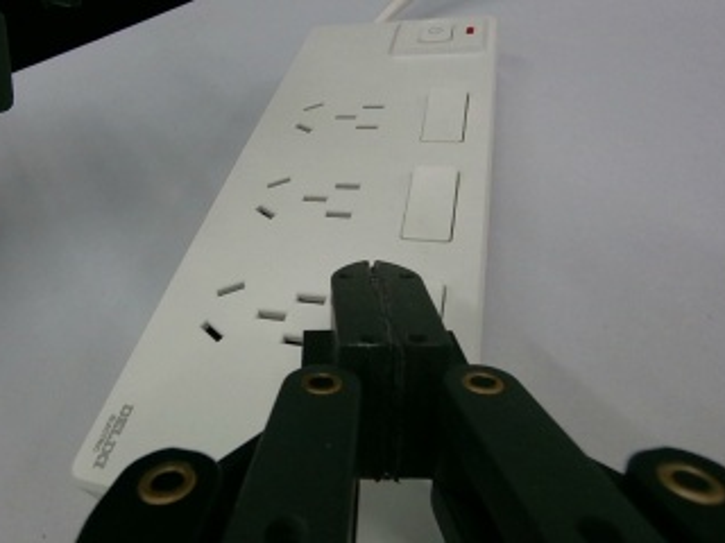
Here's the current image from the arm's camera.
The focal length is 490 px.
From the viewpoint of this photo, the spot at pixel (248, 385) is 11 centimeters away.
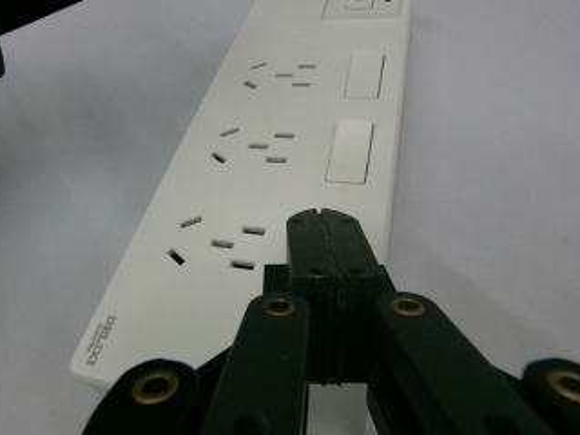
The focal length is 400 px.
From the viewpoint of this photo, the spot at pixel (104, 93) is 24 centimeters away.
